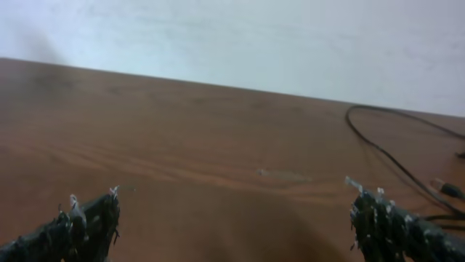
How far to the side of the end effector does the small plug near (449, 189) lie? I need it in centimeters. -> Right by 32.4 centimetres
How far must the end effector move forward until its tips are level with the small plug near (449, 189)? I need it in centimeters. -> 21.0 centimetres
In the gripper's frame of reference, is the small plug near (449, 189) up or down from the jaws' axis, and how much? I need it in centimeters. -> Down by 15.4 centimetres
